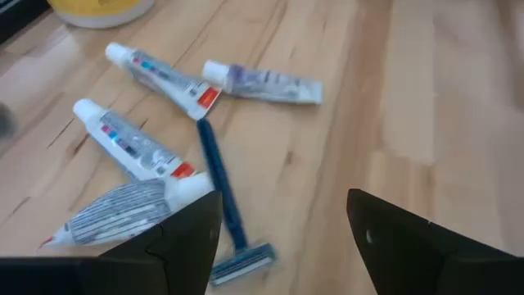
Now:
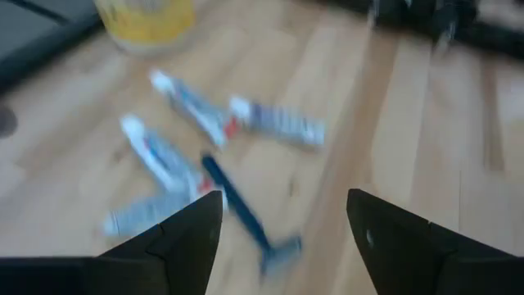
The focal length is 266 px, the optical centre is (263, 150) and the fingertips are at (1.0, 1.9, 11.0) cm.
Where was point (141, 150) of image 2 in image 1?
[101, 138]
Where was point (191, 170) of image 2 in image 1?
[164, 152]
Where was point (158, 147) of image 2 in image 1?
[122, 131]
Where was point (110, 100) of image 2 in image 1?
[61, 83]
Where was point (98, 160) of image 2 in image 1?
[51, 157]
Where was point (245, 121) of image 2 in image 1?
[225, 87]
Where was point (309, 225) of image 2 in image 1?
[316, 202]
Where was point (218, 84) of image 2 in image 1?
[189, 51]
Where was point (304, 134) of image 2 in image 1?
[298, 93]
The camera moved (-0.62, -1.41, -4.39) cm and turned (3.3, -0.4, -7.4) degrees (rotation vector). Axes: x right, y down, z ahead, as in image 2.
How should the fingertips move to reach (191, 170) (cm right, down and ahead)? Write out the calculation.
Match in image 1: (164, 152)
Lens distortion: small
Without the rotation = (164, 152) rotated by (-3.3, 0.4, 7.4) degrees = (166, 155)
Parallax in x = 166 - 191 = -25 px
Pixels from centre = 166 - 263 = -97 px
Depth = (focal length * move right - pixels from centre * move ahead) / parallax = (266 * (-0.62) - (-97) * (-4.39)) / (-25) = (-164.92 - 425.83) / (-25) = -590.75 / (-25) = 23.6 cm
Right of the camera = (x - centre x) * depth / focal length = (191 - 263) * 23.6 / 266 = -6.4 cm
Down from the camera = (y - centre y) * depth / focal length = (170 - 150) * 23.6 / 266 = 1.8 cm
From the fingertips = (right, down, depth) - fingertips = (-6.4, 1.8, 23.6) - (1.0, 1.9, 11.0) = (-7.4, -0.1, 12.6) cm
Would closing now pinch that exact spot? no
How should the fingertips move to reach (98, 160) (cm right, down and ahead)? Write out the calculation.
Match in image 1: (51, 157)
Lens distortion: small
Without the rotation = (51, 157) rotated by (-3.3, 0.4, 7.4) degrees = (54, 145)
Parallax in x = 54 - 98 = -44 px
Pixels from centre = 54 - 263 = -209 px
Depth = (focal length * move right - pixels from centre * move ahead) / parallax = (266 * (-0.62) - (-209) * (-4.39)) / (-44) = (-164.92 - 917.51) / (-44) = -1082.43 / (-44) = 24.6 cm
Right of the camera ~ -15.5 cm
Down from the camera ~ 0.9 cm
From the fingertips = (right, down, depth) - fingertips = (-15.5, 0.9, 24.6) - (1.0, 1.9, 11.0) = (-16.5, -1.0, 13.6) cm
Would closing now pinch that exact spot? no
